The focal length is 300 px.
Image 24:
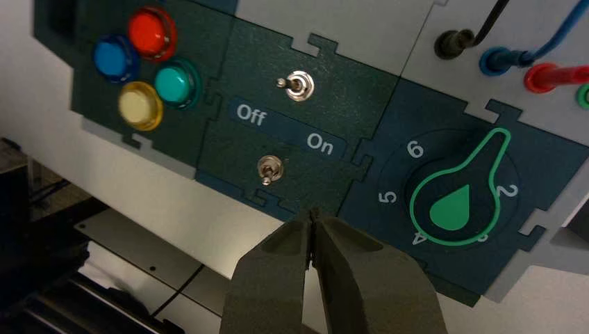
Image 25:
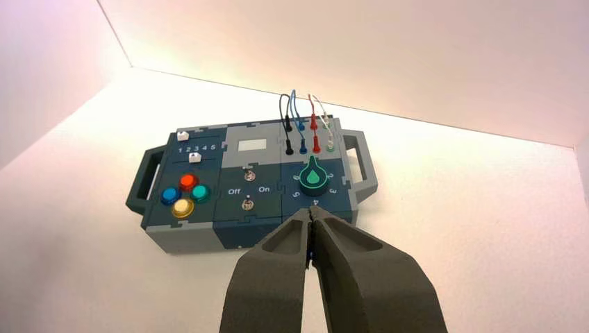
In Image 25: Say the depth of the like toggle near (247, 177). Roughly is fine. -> 47 cm
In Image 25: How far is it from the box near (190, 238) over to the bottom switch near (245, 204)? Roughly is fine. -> 10 cm
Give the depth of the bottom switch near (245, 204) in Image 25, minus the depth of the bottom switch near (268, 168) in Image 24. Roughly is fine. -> 25 cm
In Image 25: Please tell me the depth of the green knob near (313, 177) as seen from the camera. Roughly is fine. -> 44 cm
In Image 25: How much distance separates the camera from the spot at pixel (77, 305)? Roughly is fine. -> 44 cm
